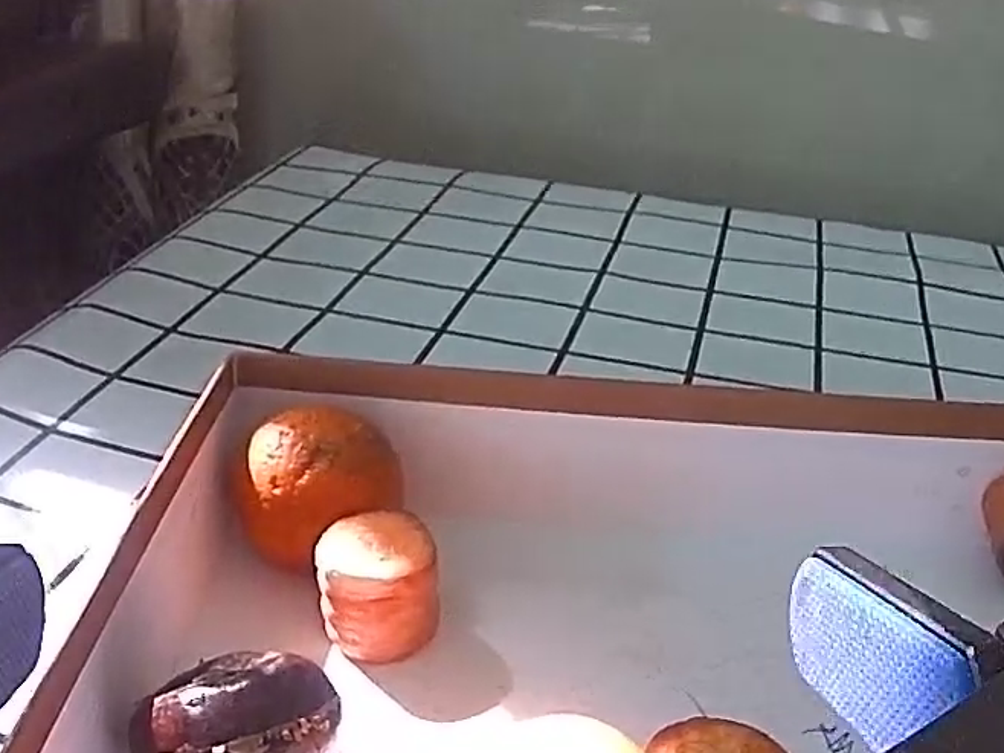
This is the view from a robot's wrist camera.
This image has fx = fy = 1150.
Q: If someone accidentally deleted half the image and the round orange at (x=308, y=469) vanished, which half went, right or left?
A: Left.
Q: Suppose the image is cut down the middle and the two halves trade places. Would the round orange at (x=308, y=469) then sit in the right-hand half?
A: Yes.
